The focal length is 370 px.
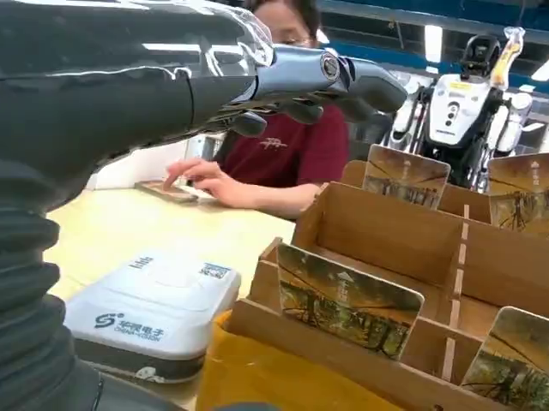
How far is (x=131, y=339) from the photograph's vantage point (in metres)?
0.189

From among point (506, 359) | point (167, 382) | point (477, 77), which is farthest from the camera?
point (477, 77)

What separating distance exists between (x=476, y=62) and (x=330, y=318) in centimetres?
202.2

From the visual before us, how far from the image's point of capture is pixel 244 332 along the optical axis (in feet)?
0.535

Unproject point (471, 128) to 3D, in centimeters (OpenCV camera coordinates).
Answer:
(95.9, -37.6, 170.3)

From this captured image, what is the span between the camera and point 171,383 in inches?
7.40

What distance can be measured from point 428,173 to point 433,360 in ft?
0.384

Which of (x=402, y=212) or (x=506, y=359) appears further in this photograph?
(x=402, y=212)

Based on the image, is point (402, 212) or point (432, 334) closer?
point (432, 334)

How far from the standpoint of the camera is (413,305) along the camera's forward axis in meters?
0.116

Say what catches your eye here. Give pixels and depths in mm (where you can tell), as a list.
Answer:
- sensor (152, 309)
- green-printed card (346, 300): 130 mm

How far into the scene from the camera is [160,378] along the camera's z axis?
18.7cm

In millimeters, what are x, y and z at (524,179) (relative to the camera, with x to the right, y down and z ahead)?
(150, -16, 206)

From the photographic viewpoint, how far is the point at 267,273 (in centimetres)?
18.4

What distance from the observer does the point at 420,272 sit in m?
0.238

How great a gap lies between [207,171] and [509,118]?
1632 millimetres

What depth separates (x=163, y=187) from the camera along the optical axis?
602 millimetres

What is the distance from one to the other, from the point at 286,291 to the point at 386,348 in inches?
1.76
